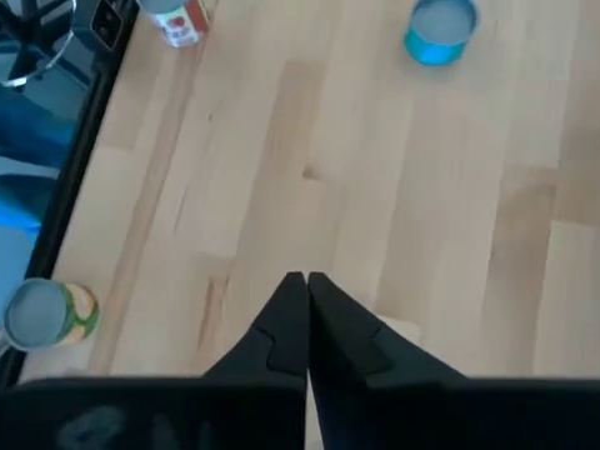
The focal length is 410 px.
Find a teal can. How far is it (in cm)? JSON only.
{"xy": [443, 28], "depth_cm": 39.7}
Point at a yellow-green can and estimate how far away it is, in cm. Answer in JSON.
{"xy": [48, 313], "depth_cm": 36.2}
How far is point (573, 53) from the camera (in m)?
0.401
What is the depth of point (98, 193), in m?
0.441
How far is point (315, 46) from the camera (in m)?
0.440
